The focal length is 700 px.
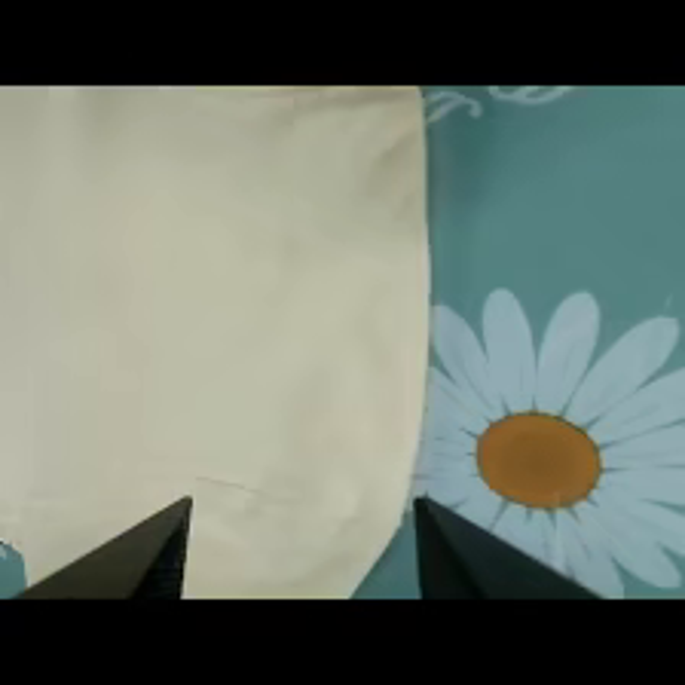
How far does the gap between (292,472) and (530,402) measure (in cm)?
10.0

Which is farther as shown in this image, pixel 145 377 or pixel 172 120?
pixel 145 377

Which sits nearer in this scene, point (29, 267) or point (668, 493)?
point (668, 493)

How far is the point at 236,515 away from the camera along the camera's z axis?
0.310 metres

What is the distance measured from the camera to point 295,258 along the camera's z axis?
0.234 metres

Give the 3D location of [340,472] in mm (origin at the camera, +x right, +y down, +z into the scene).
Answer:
(17, 35, 270)

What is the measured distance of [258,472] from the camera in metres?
0.290

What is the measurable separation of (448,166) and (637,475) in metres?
0.113

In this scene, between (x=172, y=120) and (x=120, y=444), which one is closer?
(x=172, y=120)

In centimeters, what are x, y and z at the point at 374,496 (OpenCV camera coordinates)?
(3.0, 4.4, 26.9)

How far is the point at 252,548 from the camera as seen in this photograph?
1.037 feet

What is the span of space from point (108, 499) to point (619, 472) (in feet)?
0.753

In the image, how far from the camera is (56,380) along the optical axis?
316 mm

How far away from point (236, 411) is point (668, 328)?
154 mm

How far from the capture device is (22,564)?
0.403 meters

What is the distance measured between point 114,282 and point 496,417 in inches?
5.96

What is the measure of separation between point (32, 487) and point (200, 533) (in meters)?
0.102

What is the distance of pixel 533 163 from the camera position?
0.190 metres

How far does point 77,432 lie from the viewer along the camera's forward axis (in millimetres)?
327

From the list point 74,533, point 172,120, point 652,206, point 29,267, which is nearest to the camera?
point 652,206

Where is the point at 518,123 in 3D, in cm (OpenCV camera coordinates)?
(5.9, -6.9, 18.7)

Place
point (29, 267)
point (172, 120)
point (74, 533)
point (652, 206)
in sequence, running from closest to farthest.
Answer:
point (652, 206), point (172, 120), point (29, 267), point (74, 533)

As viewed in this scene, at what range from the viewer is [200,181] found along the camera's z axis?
0.772ft
